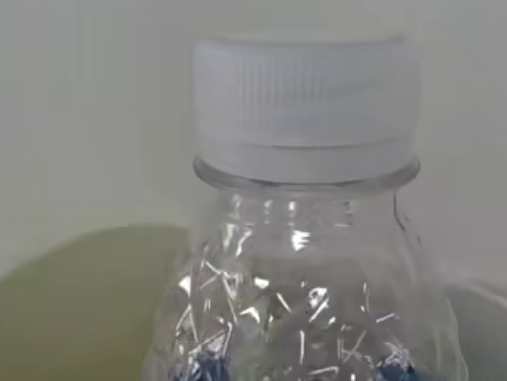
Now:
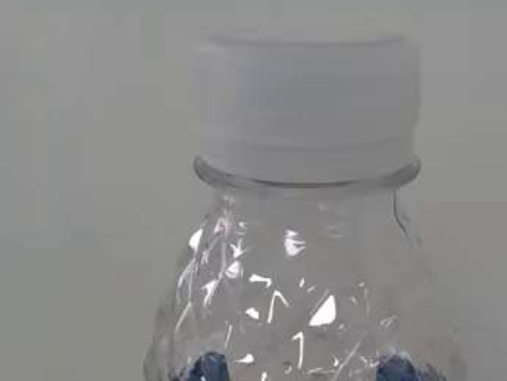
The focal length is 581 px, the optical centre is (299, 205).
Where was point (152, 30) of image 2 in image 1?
out of view
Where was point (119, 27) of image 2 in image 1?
out of view
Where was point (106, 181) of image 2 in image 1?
out of view
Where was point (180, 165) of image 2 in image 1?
out of view
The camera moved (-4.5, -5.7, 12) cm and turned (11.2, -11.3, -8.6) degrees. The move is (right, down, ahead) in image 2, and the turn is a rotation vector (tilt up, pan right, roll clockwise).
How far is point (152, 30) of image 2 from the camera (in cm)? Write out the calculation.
Match in image 1: out of view, so can't triangulate
Estimated depth ≈ 30.7 cm
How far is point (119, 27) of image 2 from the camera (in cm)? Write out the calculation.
Match in image 1: out of view, so can't triangulate
Estimated depth ≈ 31.9 cm
